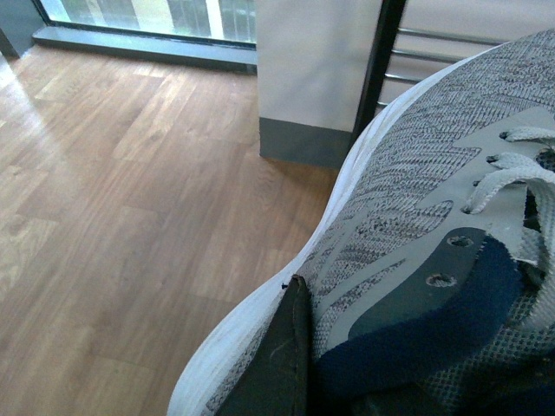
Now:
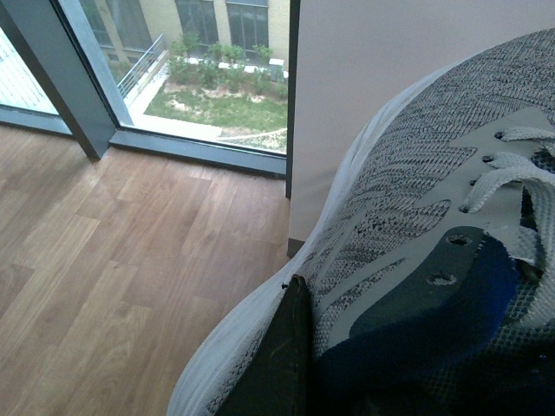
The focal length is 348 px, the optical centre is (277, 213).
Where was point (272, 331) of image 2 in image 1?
on the gripper
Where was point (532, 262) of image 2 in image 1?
on the gripper
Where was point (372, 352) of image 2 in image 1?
on the gripper
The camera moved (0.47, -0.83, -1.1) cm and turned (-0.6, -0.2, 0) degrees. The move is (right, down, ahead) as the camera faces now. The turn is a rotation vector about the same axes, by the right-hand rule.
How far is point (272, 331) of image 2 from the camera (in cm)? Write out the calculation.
Same point in image 1: it moves with the camera, so can't triangulate
Depth ≈ 7.5 cm
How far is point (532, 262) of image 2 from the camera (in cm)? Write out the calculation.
Same point in image 1: it moves with the camera, so can't triangulate
Depth ≈ 7.0 cm
